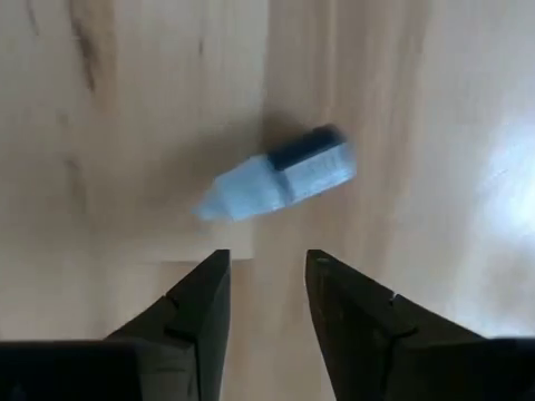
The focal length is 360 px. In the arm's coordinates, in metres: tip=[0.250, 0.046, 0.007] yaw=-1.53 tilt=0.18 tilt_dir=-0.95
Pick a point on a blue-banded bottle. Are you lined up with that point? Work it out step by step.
Blue-banded bottle: at (282, 181)
Going straight down, the gripper lands at: (259, 240)
Error right in the image ≈ 0.002 m
Error up in the image ≈ 0.025 m
Image right, in the arm's axes = (cos(yaw), sin(yaw)) = (cos(-1.53), sin(-1.53)) = (0.041, -0.999)
Image up, in the arm's axes = (-sin(yaw), cos(yaw)) = (0.999, 0.041)
Move = error right × image right + error up × image up = 0.002 × (0.041, -0.999) + 0.025 × (0.999, 0.041) = (0.025, -0.001) m
New position = tip + move = (0.250, 0.046) + (0.025, -0.001) = (0.275, 0.045) m
Length of the move = √(0.025² + (-0.001)²) = 0.025 m
Lined up (within 0.02 m)? 0.025 ≥ 0.02, so no
